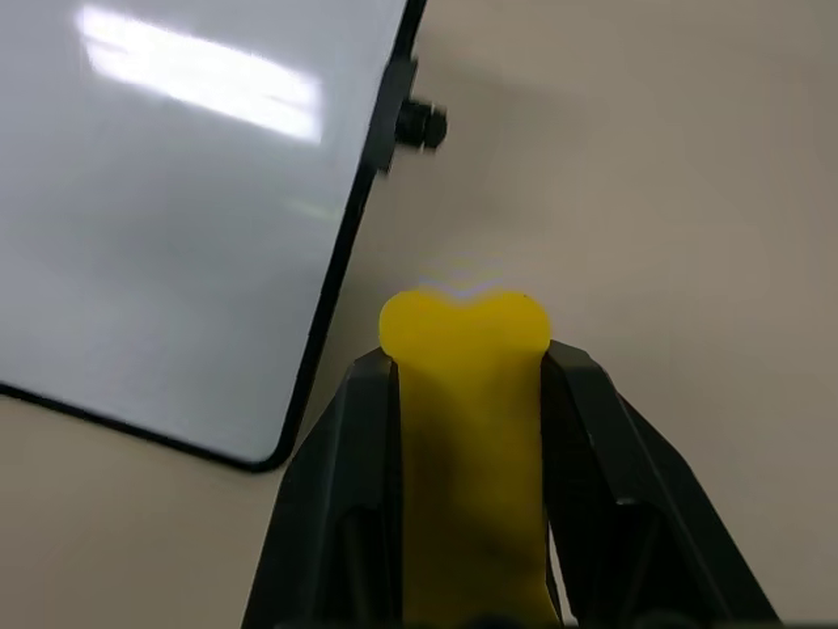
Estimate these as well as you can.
(1) Measure the width of the small black knob from the image.
Solution: 16 millimetres
(2) Estimate the real-world distance between the small black knob and the eraser.
Solution: 102 millimetres
(3) Where along the depth axis is the eraser, counting from the camera?
Solution: 88 millimetres
